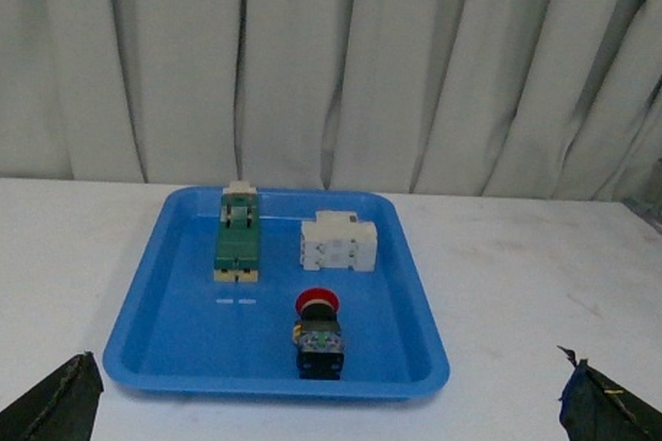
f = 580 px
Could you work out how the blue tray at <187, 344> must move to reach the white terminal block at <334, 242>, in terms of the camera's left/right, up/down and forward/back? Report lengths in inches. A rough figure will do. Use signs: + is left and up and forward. [-5, 3, 3]
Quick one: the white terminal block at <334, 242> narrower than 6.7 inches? yes
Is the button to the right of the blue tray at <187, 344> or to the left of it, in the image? right
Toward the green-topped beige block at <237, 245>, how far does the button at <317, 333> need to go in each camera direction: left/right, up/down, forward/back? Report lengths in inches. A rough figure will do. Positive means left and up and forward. [3, 3, 5]
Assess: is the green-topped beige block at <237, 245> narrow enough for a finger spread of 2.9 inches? yes
